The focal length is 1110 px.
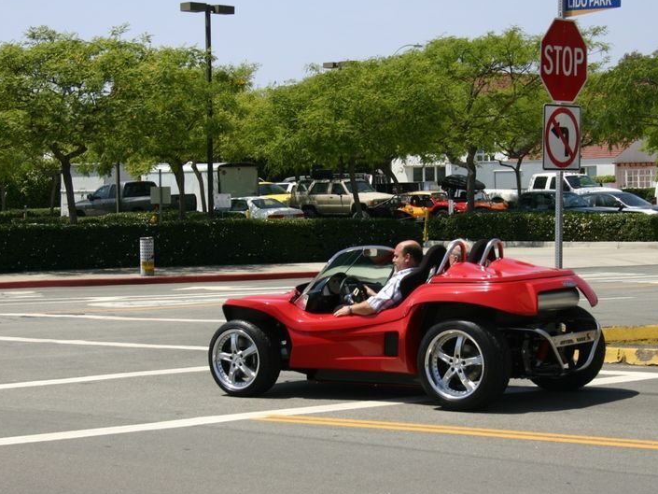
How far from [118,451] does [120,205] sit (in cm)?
4493

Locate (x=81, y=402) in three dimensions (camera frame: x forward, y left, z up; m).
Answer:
(9.97, 2.20, -1.39)

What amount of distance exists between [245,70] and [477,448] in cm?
4510

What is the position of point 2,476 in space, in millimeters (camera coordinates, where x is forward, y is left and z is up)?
(7183, 2093, -1471)

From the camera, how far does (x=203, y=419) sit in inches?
356

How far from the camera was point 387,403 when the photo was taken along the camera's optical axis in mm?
9582

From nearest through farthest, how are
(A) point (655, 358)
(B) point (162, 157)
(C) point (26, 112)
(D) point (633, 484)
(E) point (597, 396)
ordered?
(D) point (633, 484) → (E) point (597, 396) → (A) point (655, 358) → (C) point (26, 112) → (B) point (162, 157)

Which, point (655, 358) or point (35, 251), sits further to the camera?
point (35, 251)

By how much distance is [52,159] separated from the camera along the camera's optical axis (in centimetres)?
6084

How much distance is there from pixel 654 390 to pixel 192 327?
305 inches

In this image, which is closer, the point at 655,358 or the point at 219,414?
the point at 219,414

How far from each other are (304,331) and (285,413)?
0.83 m

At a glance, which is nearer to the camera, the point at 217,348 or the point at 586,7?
the point at 217,348

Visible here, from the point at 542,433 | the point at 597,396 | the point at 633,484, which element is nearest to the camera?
the point at 633,484

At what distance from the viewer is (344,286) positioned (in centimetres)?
983

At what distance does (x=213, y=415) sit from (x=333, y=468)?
2.30 m

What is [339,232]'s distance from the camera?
31.3m

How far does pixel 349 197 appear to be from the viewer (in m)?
49.6

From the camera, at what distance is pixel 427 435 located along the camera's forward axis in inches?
320

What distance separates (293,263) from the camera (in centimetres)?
3057

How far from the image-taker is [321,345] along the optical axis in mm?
9731

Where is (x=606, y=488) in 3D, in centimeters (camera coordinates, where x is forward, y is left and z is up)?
(643, -161, -140)

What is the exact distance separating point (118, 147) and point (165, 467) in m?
23.4
